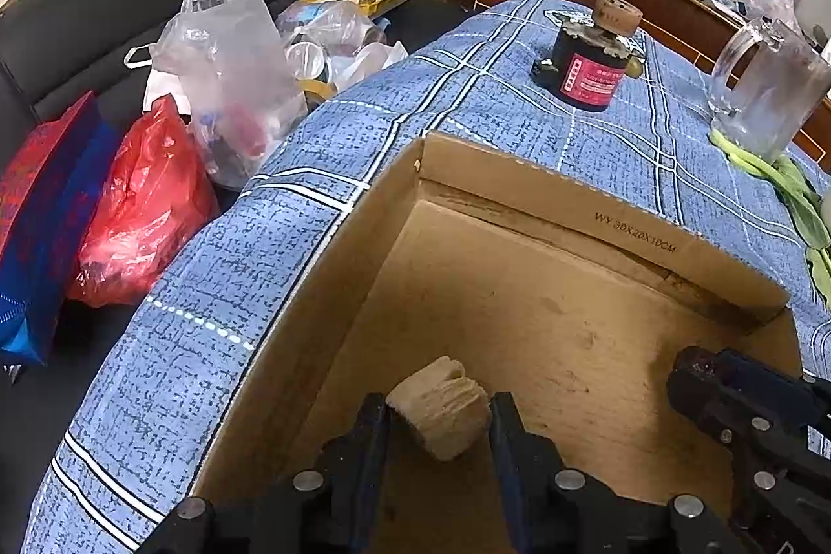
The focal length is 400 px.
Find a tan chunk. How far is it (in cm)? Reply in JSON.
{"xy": [442, 403], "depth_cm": 10.5}
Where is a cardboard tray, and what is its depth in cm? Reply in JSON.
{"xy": [565, 295], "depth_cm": 16.6}
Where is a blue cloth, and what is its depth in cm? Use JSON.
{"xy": [134, 447], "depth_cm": 9.9}
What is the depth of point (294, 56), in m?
0.602
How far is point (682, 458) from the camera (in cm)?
13.5
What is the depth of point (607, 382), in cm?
14.8
